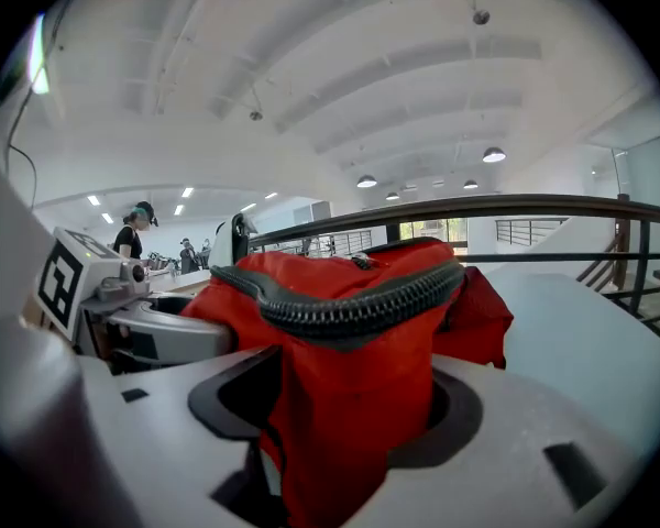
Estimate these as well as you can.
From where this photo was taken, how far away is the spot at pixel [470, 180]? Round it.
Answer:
Approximately 418 cm.
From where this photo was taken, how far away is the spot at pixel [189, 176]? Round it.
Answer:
Approximately 225 cm.
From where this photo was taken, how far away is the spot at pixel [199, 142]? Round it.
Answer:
Approximately 217 cm.
